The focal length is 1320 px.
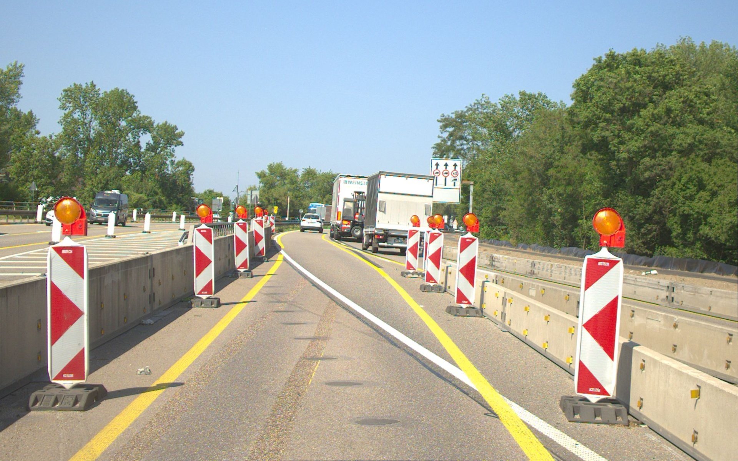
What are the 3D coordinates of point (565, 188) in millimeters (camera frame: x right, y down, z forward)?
(11597, -2173, 76725)

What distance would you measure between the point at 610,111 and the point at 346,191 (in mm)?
20200

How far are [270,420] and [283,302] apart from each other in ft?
37.6

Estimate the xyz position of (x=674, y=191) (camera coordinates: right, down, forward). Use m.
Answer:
(14.40, -1.60, 61.69)

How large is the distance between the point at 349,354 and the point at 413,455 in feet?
17.8

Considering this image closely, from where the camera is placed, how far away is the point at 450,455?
807 cm

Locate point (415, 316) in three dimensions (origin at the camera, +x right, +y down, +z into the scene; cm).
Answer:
(69, 127, 1846)

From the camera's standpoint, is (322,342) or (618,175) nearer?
(322,342)

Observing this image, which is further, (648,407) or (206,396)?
(206,396)

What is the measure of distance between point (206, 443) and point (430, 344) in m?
6.45

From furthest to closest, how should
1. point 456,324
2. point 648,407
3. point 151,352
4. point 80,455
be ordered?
point 456,324 > point 151,352 > point 648,407 > point 80,455

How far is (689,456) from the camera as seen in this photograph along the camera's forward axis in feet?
27.5

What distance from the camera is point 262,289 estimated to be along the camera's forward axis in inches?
934

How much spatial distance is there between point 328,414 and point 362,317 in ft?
27.4

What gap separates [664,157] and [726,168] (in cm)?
733

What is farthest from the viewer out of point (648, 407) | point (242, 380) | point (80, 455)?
point (242, 380)

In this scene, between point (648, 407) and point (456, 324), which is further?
point (456, 324)

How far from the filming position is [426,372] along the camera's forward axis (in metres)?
12.0

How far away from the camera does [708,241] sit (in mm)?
53291

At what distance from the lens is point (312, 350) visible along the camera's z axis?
544 inches

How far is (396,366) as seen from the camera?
12.6 m

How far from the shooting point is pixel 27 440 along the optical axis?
8.57 m

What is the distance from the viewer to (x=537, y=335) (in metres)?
15.3
